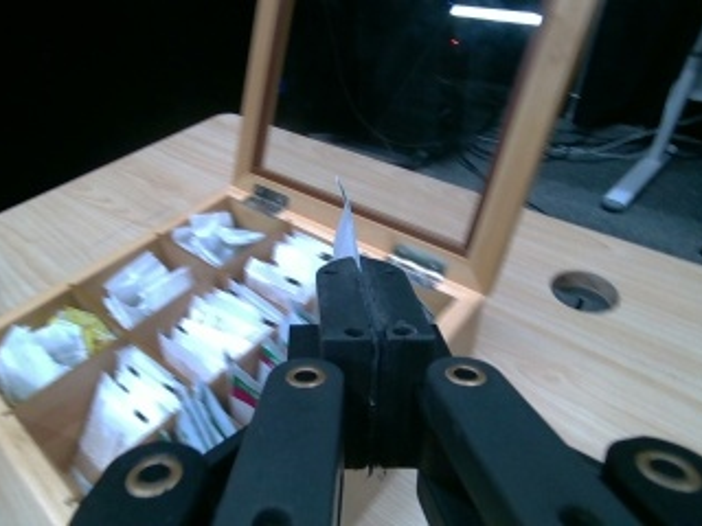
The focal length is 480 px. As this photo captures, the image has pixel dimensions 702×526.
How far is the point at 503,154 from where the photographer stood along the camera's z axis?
0.885 feet

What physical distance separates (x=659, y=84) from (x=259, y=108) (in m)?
2.070

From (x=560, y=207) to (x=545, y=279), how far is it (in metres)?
1.360

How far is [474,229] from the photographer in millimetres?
285

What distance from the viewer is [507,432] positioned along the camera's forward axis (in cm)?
6.0

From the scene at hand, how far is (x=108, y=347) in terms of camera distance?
0.260 metres

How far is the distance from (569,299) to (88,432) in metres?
0.351

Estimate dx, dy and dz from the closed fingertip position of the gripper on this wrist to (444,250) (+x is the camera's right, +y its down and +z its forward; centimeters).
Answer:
(5.6, -1.6, 18.5)

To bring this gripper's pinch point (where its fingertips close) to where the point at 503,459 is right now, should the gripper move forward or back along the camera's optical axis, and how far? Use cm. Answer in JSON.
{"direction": "back", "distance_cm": 5.7}

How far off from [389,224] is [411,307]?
0.230 m

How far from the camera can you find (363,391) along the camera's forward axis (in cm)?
8.0

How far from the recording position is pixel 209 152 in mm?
602

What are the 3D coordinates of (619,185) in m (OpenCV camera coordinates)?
(0.904, -0.264, 1.672)

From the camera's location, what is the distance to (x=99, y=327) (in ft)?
0.926

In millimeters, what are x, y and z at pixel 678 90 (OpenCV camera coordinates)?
(1074, -567, 1639)

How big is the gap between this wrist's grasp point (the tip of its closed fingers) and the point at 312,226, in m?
0.237

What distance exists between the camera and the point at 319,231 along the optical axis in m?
0.340

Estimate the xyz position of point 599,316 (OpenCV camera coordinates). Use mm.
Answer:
(186, 40, 371)

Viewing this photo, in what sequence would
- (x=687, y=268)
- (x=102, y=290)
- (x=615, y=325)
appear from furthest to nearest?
(x=687, y=268) > (x=615, y=325) > (x=102, y=290)

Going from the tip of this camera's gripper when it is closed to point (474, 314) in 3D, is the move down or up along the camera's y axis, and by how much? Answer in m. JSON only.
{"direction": "down", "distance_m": 0.022}

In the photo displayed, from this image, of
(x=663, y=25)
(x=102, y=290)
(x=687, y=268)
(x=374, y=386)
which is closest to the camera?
(x=374, y=386)

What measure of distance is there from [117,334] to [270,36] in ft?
0.781

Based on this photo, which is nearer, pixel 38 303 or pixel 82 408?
pixel 82 408

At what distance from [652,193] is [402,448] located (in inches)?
74.95

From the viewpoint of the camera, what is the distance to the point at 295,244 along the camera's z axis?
34.3 centimetres

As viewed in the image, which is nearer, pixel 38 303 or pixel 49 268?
pixel 38 303
